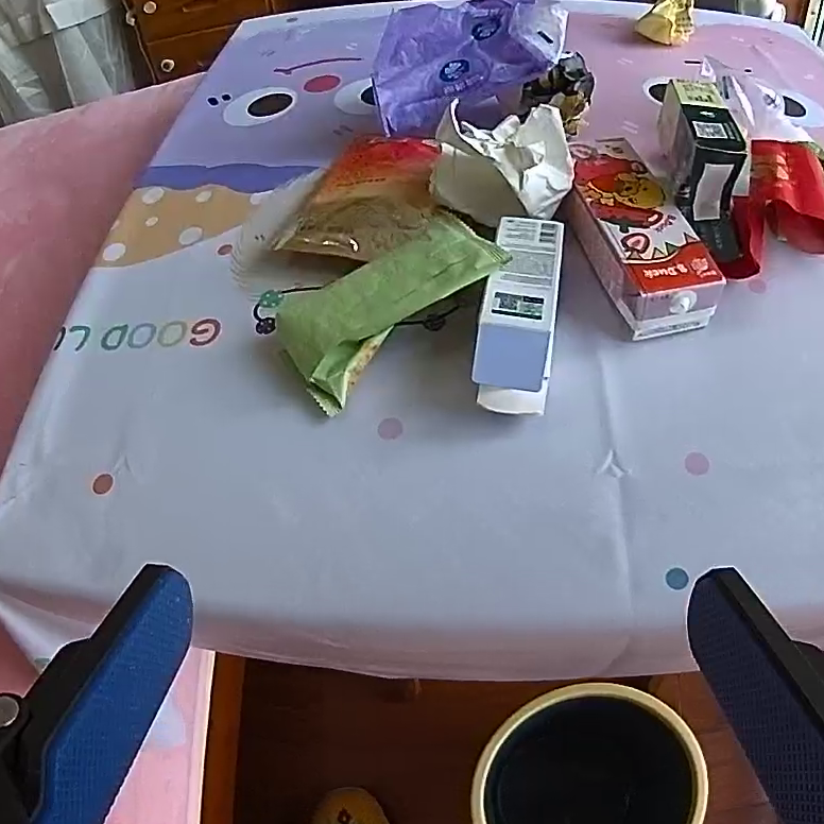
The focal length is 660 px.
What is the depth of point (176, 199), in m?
0.410
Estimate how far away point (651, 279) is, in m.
0.295
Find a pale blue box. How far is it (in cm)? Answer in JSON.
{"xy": [522, 311], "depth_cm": 29.2}
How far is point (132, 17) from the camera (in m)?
1.257
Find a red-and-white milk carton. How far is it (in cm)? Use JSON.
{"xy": [645, 247], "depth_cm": 30.8}
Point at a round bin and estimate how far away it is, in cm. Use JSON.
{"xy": [589, 794], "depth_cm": 65.6}
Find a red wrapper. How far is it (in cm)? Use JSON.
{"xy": [783, 194], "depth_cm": 30.9}
